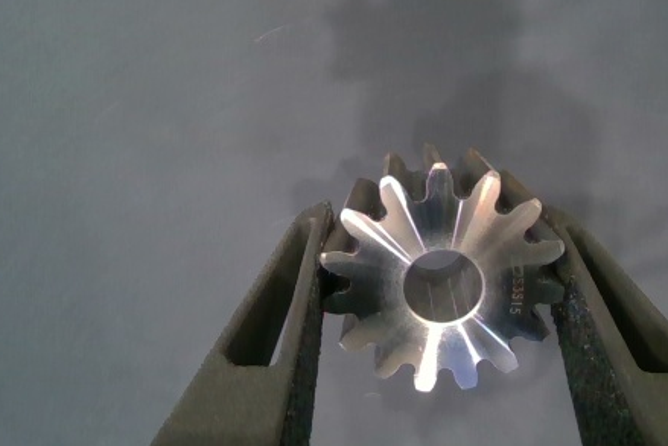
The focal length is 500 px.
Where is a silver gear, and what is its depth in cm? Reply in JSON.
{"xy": [472, 276], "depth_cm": 10.3}
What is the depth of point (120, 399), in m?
0.229
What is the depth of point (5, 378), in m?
0.226
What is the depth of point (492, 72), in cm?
17.1
